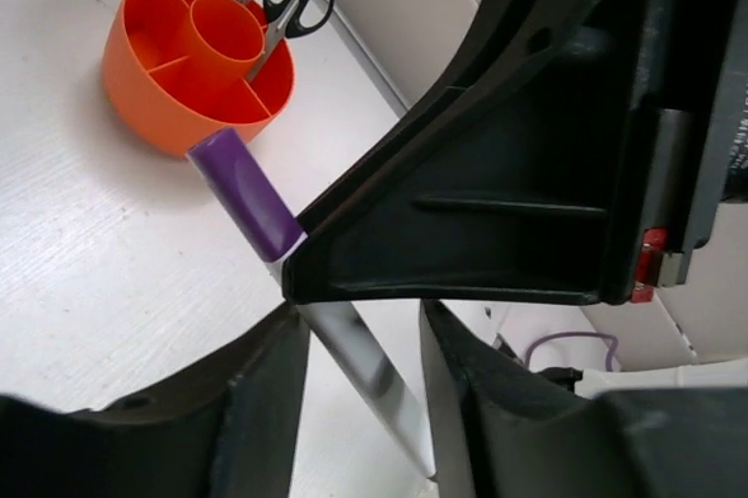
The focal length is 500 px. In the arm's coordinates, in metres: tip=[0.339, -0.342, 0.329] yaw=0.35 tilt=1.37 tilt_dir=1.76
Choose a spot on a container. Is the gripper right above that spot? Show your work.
Container: pixel (202, 56)
Spot straight below the gripper: (363, 306)
Error right in the picture ≈ -0.014 m
Error up in the picture ≈ 0.251 m
Picture right, in the arm's axes = (cos(yaw), sin(yaw)) = (cos(0.35), sin(0.35)) = (0.939, 0.343)
Picture up, in the arm's axes = (-sin(yaw), cos(yaw)) = (-0.343, 0.939)
Move = error right × picture right + error up × picture up = -0.014 × (0.939, 0.343) + 0.251 × (-0.343, 0.939) = (-0.099, 0.231) m
New position = tip + move = (0.339, -0.342) + (-0.099, 0.231) = (0.240, -0.111) m
Length of the move = √((-0.099)² + 0.231²) = 0.251 m
Lined up (within 0.02 m)? 0.251 ≥ 0.02, so no
